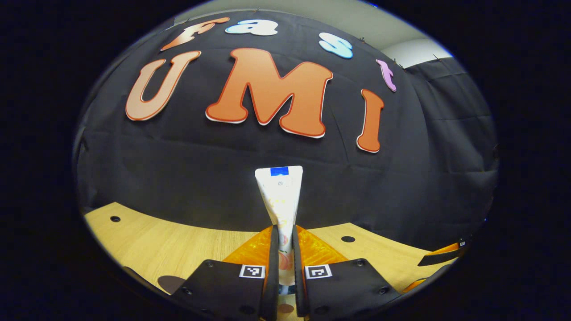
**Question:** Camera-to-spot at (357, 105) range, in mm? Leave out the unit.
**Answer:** 444

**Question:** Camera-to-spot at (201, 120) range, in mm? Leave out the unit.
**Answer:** 308

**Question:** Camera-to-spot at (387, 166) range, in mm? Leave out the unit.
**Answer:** 545

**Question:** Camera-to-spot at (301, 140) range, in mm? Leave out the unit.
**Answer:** 406

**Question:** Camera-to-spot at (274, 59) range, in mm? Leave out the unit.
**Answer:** 325

